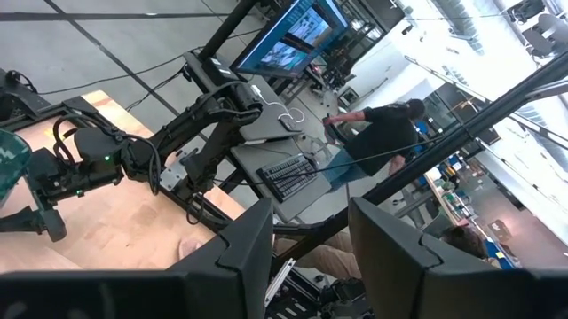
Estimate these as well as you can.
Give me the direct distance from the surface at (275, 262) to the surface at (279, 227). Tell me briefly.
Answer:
The surface at (275, 262) and the surface at (279, 227) sit about 0.139 m from each other.
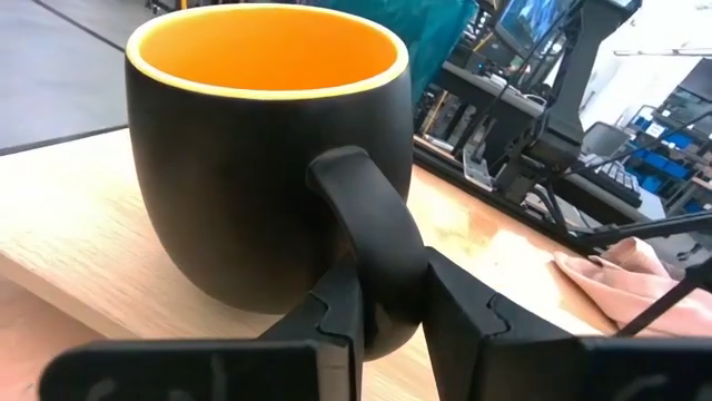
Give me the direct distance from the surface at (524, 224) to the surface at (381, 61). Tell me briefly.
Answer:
The surface at (524, 224) and the surface at (381, 61) sit about 0.512 m from each other.
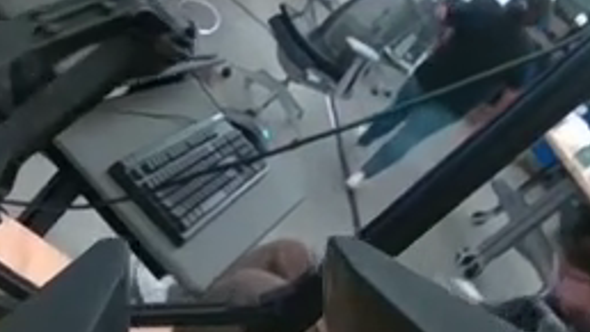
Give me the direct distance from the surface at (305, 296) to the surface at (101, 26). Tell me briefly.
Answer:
The surface at (305, 296) and the surface at (101, 26) sit about 0.360 m from each other.
